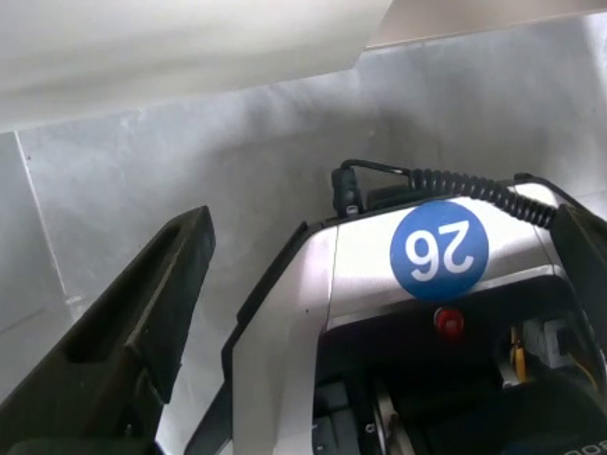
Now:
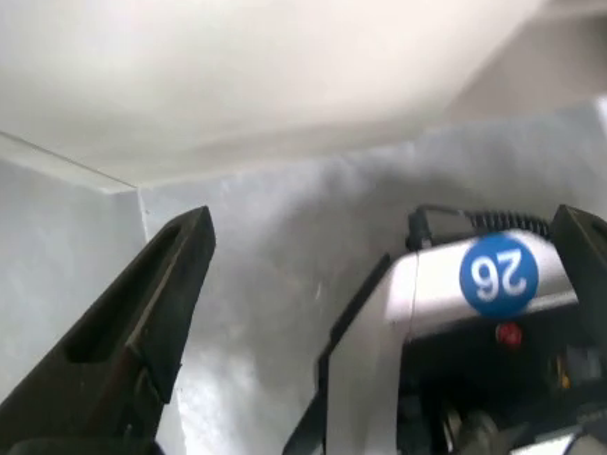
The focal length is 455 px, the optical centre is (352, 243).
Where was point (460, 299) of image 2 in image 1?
[390, 281]
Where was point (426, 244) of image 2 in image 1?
[352, 211]
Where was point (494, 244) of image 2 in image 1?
[436, 214]
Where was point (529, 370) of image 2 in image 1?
[472, 358]
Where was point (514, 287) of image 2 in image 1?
[458, 265]
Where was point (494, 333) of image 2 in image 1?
[433, 318]
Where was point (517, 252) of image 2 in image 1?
[463, 224]
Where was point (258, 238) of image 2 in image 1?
[170, 187]
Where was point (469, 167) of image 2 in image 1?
[426, 100]
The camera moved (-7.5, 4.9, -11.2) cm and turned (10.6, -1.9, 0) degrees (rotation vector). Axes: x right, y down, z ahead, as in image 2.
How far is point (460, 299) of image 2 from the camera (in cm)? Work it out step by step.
In image 1: (390, 281)
Lens distortion: small
With the camera's turn undone = (390, 281) rotated by (-10.6, 1.9, 0) degrees = (407, 368)
Shift in y = 368 - 299 = 69 px
Pixels from centre = 368 - 243 = 125 px
Depth = (focal length * move down - pixels from centre * move ahead) / shift = (455 * 4.9 - 125 * (-11.2)) / 69 = (2229.5 - (-1400)) / 69 = 3629.5 / 69 = 52.6 cm
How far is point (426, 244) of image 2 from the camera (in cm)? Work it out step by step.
In image 1: (352, 211)
Lens distortion: small
With the camera's turn undone = (352, 211) rotated by (-10.6, 1.9, 0) degrees = (367, 295)
Shift in x = 367 - 426 = -59 px
Pixels from centre = 367 - 352 = 15 px
Depth = (focal length * move right - pixels from centre * move ahead) / shift = (455 * (-7.5) - 15 * (-11.2)) / (-59) = (-3412.5 - (-168)) / (-59) = -3244.5 / (-59) = 55.0 cm
